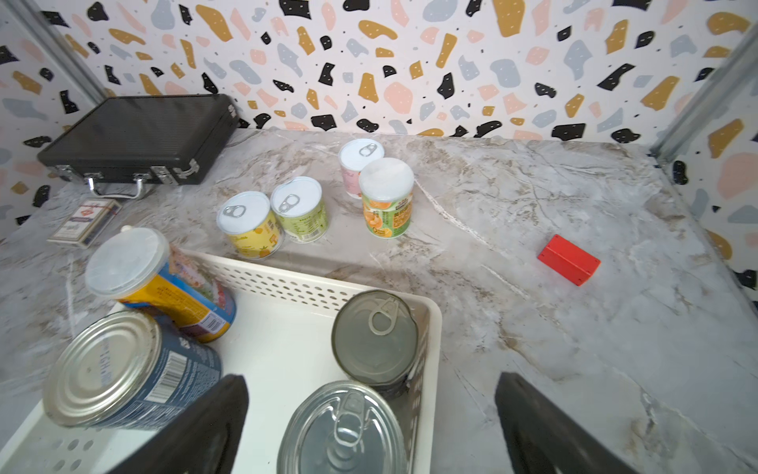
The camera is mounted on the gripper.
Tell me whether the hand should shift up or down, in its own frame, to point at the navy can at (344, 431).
It's down.
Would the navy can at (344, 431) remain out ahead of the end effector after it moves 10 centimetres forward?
no
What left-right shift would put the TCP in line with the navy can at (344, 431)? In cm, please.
Just about 2.1 centimetres left.
